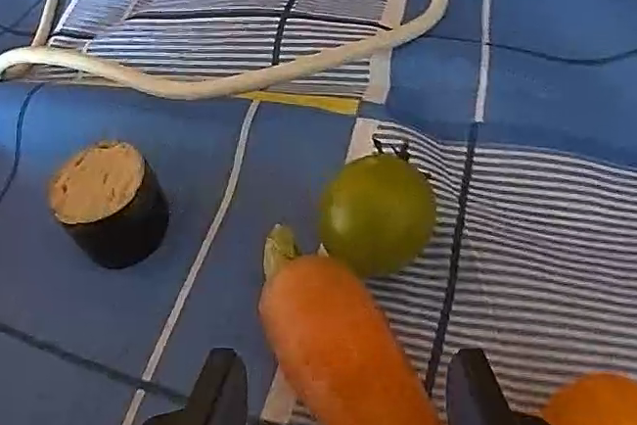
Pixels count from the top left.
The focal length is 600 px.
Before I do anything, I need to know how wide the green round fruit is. about 0.032 m
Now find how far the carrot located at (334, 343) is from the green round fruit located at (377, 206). about 0.038 m
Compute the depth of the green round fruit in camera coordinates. about 0.155 m
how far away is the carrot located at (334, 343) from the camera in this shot about 0.135 m
